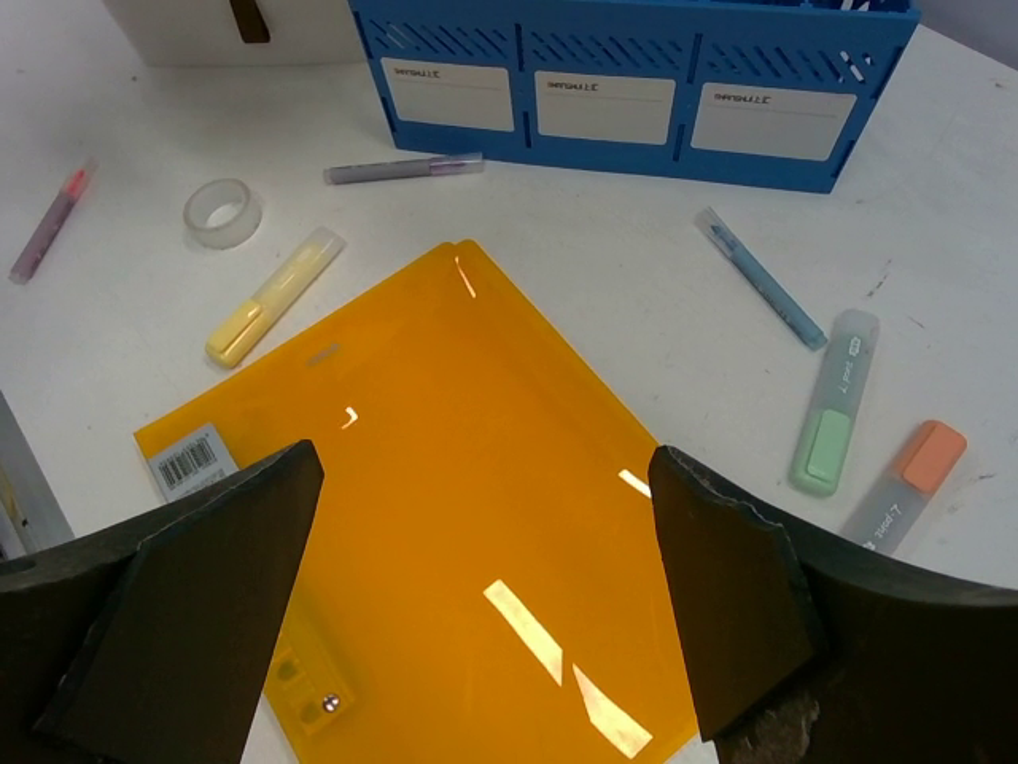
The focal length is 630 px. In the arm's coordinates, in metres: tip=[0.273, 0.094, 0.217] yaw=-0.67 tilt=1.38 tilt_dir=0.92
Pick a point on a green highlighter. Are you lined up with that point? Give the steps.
Green highlighter: pixel (824, 438)
Where the gripper would land, going straight down: (523, 601)
Offset right in the picture: about 0.164 m
Offset up in the picture: about 0.081 m
Picture right, in the arm's axes = (cos(yaw), sin(yaw)) = (cos(-0.67), sin(-0.67)) = (0.784, -0.621)
Picture up, in the arm's axes = (-sin(yaw), cos(yaw)) = (0.621, 0.784)
Move = offset right * picture right + offset up * picture up = 0.164 * (0.784, -0.621) + 0.081 * (0.621, 0.784) = (0.179, -0.038) m
New position = tip + move = (0.273, 0.094) + (0.179, -0.038) = (0.452, 0.056) m
Length of the move = sqrt(0.179^2 + (-0.038)^2) = 0.183 m
Lined up (within 0.02 m)? 0.183 >= 0.02, so no
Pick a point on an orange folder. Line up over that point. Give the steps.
Orange folder: pixel (479, 616)
Where the gripper would land, going straight down: (523, 601)
Offset right in the picture: about -0.022 m
Offset up in the picture: about -0.007 m
Picture right, in the arm's axes = (cos(yaw), sin(yaw)) = (cos(-0.67), sin(-0.67)) = (0.784, -0.621)
Picture up, in the arm's axes = (-sin(yaw), cos(yaw)) = (0.621, 0.784)
Move = offset right * picture right + offset up * picture up = -0.022 * (0.784, -0.621) + (-0.007) * (0.621, 0.784) = (-0.022, 0.008) m
New position = tip + move = (0.273, 0.094) + (-0.022, 0.008) = (0.251, 0.102) m
Length of the move = sqrt((-0.022)^2 + 0.008^2) = 0.023 m
Already lined up (within 0.02 m)? 0.023 >= 0.02, so no
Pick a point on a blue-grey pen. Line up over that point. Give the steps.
Blue-grey pen: pixel (711, 226)
Where the gripper would land, going straight down: (523, 601)
Offset right in the picture: about 0.127 m
Offset up in the picture: about 0.239 m
Picture right, in the arm's axes = (cos(yaw), sin(yaw)) = (cos(-0.67), sin(-0.67)) = (0.784, -0.621)
Picture up, in the arm's axes = (-sin(yaw), cos(yaw)) = (0.621, 0.784)
Move = offset right * picture right + offset up * picture up = 0.127 * (0.784, -0.621) + 0.239 * (0.621, 0.784) = (0.248, 0.109) m
New position = tip + move = (0.273, 0.094) + (0.248, 0.109) = (0.521, 0.203) m
Length of the move = sqrt(0.248^2 + 0.109^2) = 0.271 m
Already lined up (within 0.02 m)? 0.271 >= 0.02, so no
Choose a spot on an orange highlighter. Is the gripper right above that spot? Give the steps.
Orange highlighter: pixel (899, 497)
Where the gripper would land, going straight down: (523, 601)
Offset right in the picture: about 0.199 m
Offset up in the picture: about 0.050 m
Picture right, in the arm's axes = (cos(yaw), sin(yaw)) = (cos(-0.67), sin(-0.67)) = (0.784, -0.621)
Picture up, in the arm's axes = (-sin(yaw), cos(yaw)) = (0.621, 0.784)
Move = offset right * picture right + offset up * picture up = 0.199 * (0.784, -0.621) + 0.050 * (0.621, 0.784) = (0.187, -0.084) m
New position = tip + move = (0.273, 0.094) + (0.187, -0.084) = (0.460, 0.010) m
Length of the move = sqrt(0.187^2 + (-0.084)^2) = 0.205 m
Lined up (within 0.02 m)? 0.205 >= 0.02, so no
